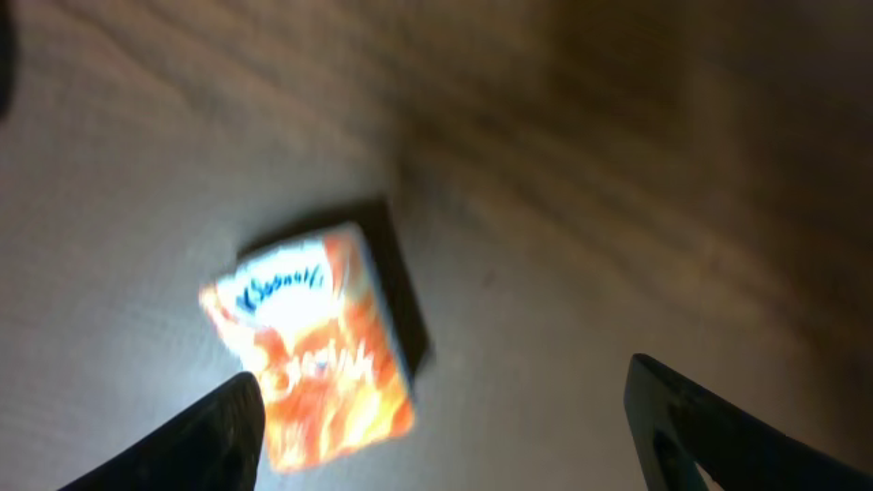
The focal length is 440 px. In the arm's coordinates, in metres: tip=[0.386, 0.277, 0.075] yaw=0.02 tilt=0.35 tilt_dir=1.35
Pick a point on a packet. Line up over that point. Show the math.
Packet: at (295, 308)
Where the gripper would land: (415, 313)
Error right in the picture ≈ -0.040 m
Error up in the picture ≈ 0.009 m
Picture right, in the arm's axes = (cos(yaw), sin(yaw)) = (cos(0.02), sin(0.02)) = (1.000, 0.020)
Picture up, in the arm's axes = (-sin(yaw), cos(yaw)) = (-0.020, 1.000)
Move = error right × picture right + error up × picture up = -0.040 × (1.000, 0.020) + 0.009 × (-0.020, 1.000) = (-0.040, 0.008) m
Goal = tip + move = (0.386, 0.277) + (-0.040, 0.008) = (0.346, 0.285) m
Distance to move = √((-0.040)² + 0.008²) = 0.041 m
Lined up already (within 0.02 m)? 0.041 ≥ 0.02, so no
